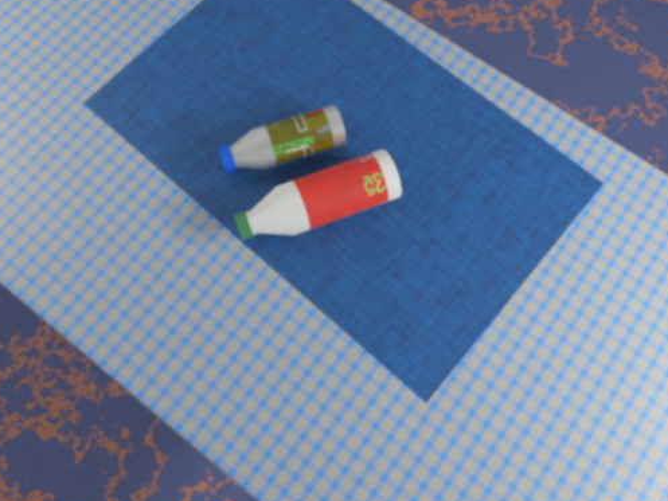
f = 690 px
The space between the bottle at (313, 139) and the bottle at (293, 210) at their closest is 2.9 cm.
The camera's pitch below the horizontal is 72°.
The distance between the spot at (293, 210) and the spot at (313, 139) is 9.6 cm.
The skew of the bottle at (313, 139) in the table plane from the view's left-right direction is 19°.
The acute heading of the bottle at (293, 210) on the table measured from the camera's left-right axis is 22°.
